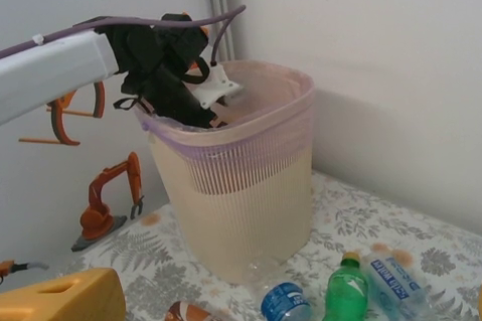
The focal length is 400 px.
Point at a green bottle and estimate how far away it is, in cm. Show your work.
Pixel: (345, 302)
Opposite edges: (326, 302), (368, 305)
Span in the image = √((368 - 326)² + (305 - 302)²) = 42 px
True span ≈ 6.0 cm
Depth = focal length · true span / span in the image = 400 · 6.0 / 42 = 57.1 cm
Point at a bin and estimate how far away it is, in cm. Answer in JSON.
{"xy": [235, 179], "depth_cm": 54.6}
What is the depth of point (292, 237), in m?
0.683
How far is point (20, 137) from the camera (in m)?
0.681
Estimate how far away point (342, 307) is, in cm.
54.8
